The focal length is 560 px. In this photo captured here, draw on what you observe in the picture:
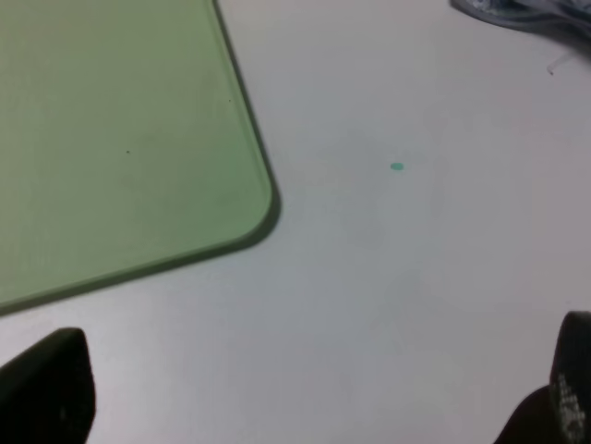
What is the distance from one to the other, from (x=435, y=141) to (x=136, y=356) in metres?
0.23

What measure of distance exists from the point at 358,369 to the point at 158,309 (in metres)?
0.12

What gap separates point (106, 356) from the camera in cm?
32.3

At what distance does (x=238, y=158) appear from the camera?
0.37 meters

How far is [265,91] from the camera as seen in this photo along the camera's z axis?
0.40 m

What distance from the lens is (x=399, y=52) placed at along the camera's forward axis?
0.41m

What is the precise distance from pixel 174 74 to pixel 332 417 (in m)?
0.25

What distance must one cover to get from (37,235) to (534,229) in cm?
30.8

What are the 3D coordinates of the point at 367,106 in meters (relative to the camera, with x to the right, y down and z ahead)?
(0.050, -0.080, 0.393)

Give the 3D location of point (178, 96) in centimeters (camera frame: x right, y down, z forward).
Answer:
(-8.2, -8.6, 39.2)

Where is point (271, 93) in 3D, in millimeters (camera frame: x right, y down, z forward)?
(-17, -90, 397)

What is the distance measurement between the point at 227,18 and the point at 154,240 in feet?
0.61

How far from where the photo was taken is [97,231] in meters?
0.35

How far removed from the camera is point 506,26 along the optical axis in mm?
408

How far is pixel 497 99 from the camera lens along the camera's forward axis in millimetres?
389

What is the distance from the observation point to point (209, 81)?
0.40 m

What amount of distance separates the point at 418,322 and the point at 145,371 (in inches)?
6.26

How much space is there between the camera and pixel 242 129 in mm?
382
